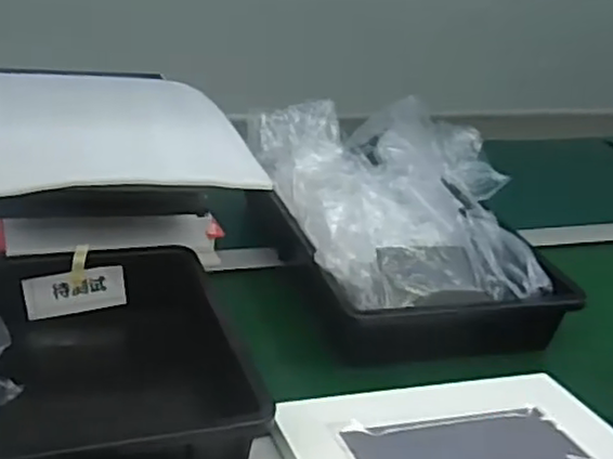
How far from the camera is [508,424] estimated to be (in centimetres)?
67.2

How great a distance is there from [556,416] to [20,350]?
533 mm

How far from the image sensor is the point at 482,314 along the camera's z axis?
0.787 meters

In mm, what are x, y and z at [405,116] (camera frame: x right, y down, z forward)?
(133, -156, 1039)

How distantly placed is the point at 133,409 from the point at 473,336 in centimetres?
36.8

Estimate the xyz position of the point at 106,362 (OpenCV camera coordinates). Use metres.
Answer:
(-0.215, 0.142, 0.754)

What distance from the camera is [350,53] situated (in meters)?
1.482

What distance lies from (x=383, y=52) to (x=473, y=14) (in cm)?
18.0

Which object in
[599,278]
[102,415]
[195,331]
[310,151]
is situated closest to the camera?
[102,415]

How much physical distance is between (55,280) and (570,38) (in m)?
1.029

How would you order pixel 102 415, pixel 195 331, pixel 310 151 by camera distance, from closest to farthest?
pixel 102 415, pixel 195 331, pixel 310 151

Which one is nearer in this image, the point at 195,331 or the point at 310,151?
the point at 195,331

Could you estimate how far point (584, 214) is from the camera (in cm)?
155.7

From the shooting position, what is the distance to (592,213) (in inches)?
60.91

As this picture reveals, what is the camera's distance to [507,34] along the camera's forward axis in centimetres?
140.2

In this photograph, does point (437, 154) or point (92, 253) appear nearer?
point (92, 253)

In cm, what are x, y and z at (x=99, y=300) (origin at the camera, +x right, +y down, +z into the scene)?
(-22.5, 7.7, 76.1)

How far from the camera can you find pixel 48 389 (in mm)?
710

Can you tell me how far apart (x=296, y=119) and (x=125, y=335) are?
39.9 cm

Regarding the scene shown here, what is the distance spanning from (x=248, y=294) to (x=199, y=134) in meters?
0.218

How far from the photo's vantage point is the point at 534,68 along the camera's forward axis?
1399 millimetres

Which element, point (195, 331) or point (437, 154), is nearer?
point (195, 331)

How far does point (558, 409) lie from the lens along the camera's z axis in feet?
2.285
